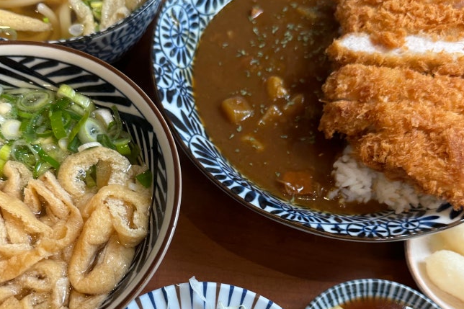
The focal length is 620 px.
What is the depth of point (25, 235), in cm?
25.3
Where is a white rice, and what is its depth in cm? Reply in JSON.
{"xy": [375, 186], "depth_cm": 31.7}
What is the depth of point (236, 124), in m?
0.33
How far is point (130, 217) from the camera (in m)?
0.26
